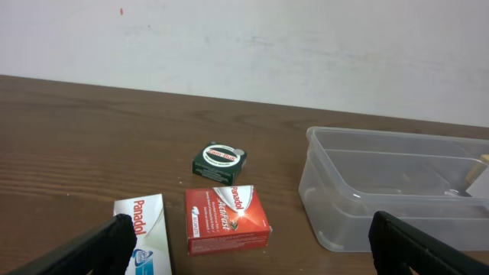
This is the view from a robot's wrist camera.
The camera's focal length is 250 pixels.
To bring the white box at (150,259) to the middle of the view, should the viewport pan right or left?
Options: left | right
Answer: left
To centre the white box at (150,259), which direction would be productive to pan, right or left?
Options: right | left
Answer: left
